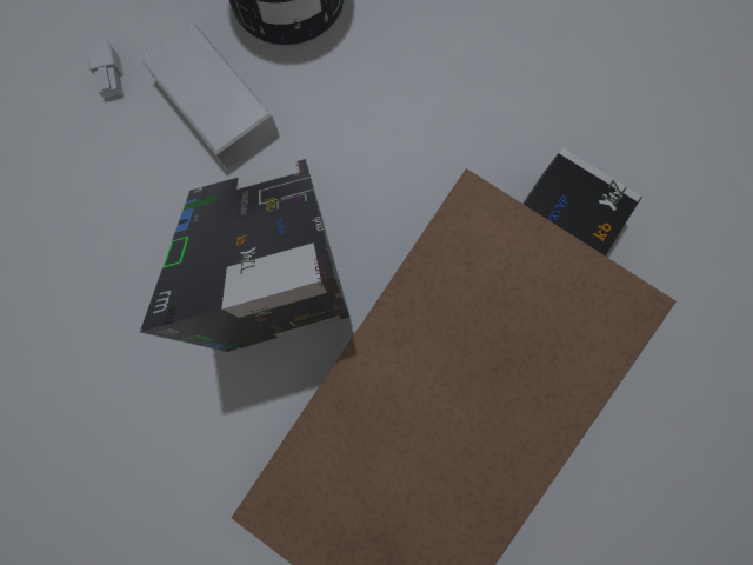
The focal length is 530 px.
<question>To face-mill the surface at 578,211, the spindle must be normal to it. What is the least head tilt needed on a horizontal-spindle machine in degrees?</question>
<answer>90 deg</answer>
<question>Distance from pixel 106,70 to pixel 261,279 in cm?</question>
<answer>21.4 centimeters</answer>
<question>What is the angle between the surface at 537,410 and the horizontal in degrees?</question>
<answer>10 deg</answer>
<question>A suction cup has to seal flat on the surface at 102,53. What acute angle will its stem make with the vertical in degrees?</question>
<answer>1 deg</answer>
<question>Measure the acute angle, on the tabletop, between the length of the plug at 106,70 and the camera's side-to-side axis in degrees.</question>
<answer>75 deg</answer>
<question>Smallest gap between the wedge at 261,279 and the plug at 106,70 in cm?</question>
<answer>7.7 centimeters</answer>
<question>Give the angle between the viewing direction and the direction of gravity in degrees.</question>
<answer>11 deg</answer>
